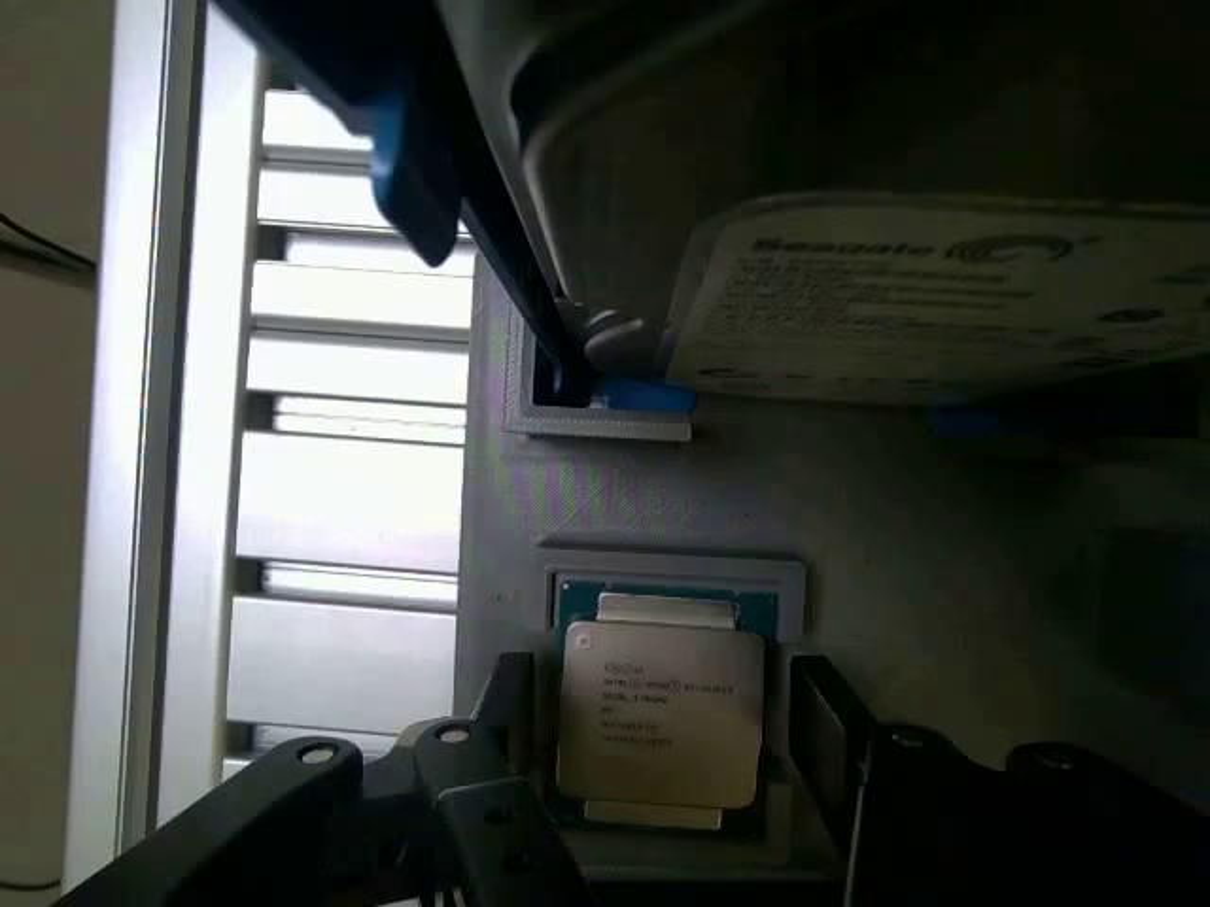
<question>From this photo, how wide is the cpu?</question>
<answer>4.1 centimetres</answer>
